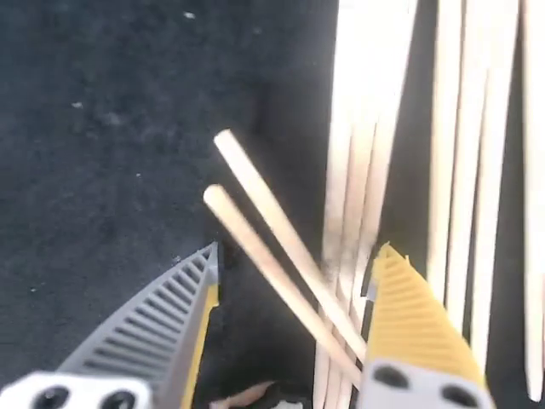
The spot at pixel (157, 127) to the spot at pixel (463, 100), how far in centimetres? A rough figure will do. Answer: About 9 centimeters
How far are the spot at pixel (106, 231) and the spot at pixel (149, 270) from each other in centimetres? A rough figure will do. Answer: About 2 centimeters
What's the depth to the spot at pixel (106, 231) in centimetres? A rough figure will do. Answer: About 13 centimeters
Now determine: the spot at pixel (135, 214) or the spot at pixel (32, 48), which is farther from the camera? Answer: The spot at pixel (135, 214)
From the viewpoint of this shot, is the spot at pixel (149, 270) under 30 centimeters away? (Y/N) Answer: Y
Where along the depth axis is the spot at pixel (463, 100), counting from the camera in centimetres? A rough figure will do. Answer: About 11 centimeters
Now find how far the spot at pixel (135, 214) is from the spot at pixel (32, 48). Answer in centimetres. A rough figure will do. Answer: About 5 centimeters
